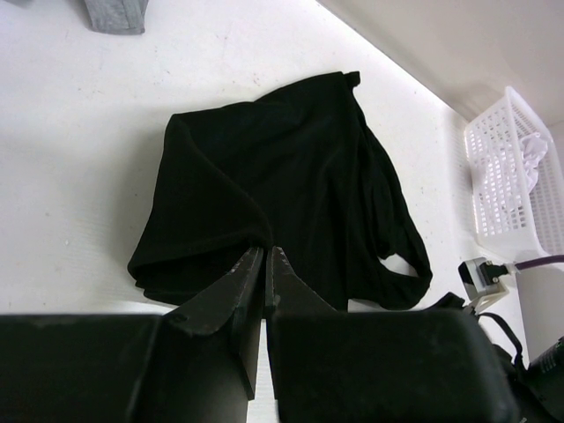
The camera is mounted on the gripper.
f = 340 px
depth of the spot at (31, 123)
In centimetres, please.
26.3 centimetres or so.
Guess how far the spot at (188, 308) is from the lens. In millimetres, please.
Its depth is about 81 millimetres.
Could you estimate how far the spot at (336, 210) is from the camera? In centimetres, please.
I'd estimate 43.7 centimetres.
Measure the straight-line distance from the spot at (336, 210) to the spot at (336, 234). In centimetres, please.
~3.3 centimetres
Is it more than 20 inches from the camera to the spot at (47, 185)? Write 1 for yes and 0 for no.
0
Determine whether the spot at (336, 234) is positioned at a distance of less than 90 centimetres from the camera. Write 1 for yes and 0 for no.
1
